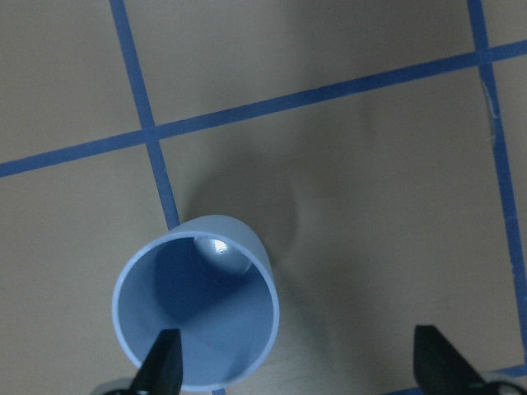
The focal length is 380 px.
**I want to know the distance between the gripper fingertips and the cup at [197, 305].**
Close to 0.098 m.

